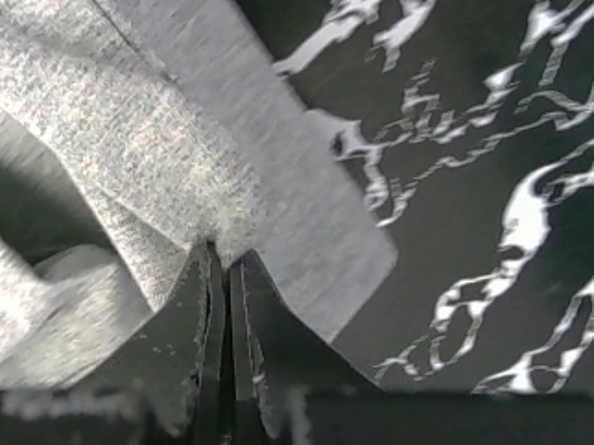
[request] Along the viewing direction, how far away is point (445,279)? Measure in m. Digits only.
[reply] 0.265
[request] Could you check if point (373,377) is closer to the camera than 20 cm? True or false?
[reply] true
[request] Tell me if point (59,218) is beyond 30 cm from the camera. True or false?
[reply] false
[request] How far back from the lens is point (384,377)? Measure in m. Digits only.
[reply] 0.082
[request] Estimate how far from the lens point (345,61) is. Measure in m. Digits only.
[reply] 0.214
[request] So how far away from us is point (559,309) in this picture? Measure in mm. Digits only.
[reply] 282
